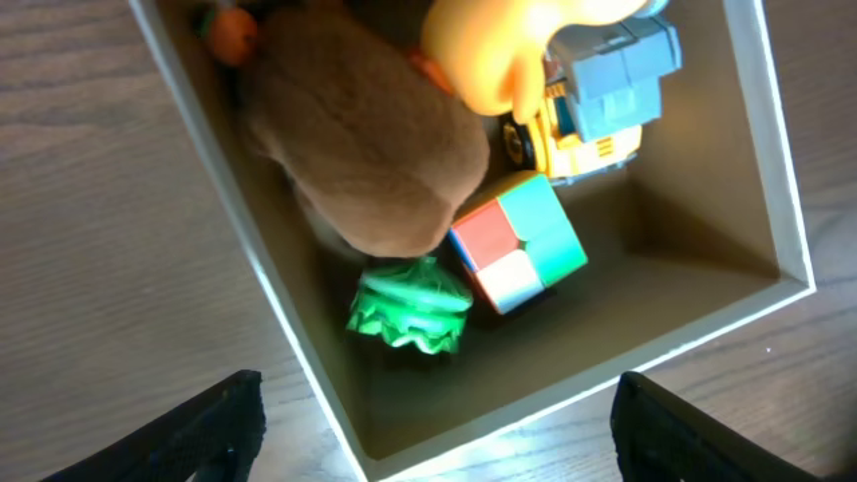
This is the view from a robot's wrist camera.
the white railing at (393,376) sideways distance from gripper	not in view
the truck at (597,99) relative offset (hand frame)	2.6 in right; 1.9 in up; 4.2 in forward
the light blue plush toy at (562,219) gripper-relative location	not in this picture
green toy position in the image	(406,308)
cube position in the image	(517,241)
